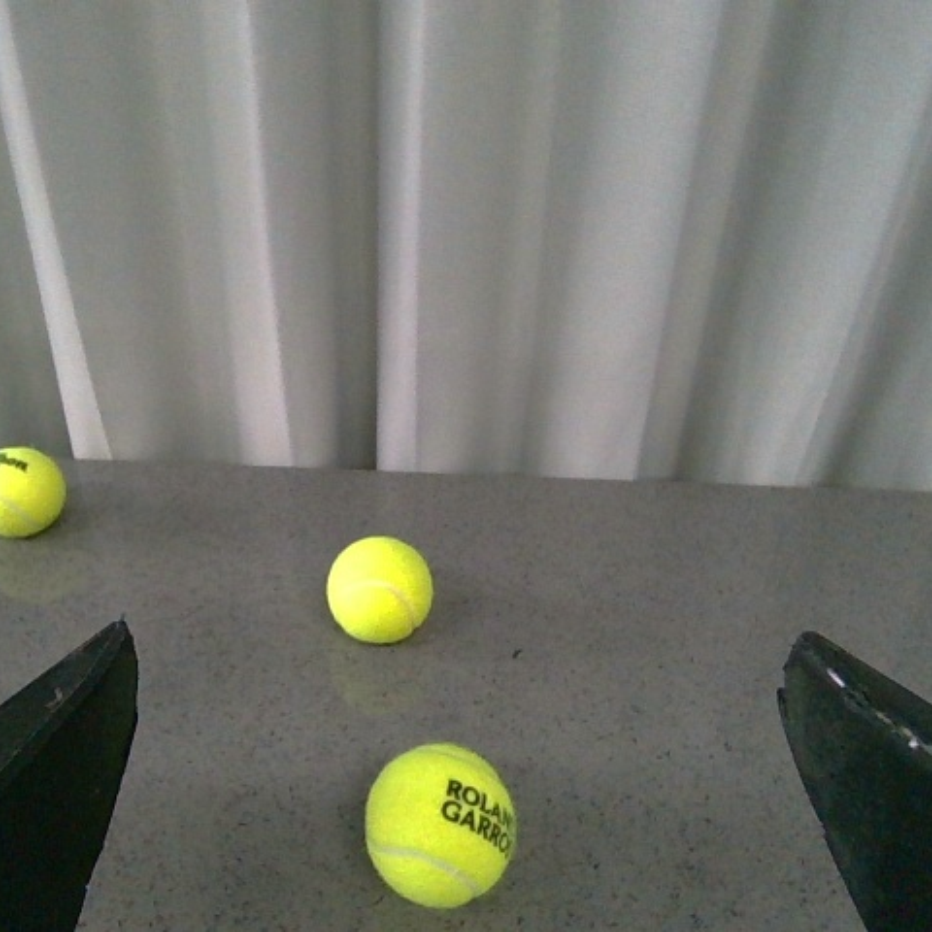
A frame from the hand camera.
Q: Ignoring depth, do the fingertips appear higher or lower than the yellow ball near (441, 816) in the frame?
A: In the frame, the fingertips appear higher than the yellow ball near (441, 816).
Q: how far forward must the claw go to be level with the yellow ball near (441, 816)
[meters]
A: 0.13 meters from the fingertips.
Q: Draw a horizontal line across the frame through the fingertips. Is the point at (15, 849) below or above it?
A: In the frame, the point at (15, 849) is below the fingertips.
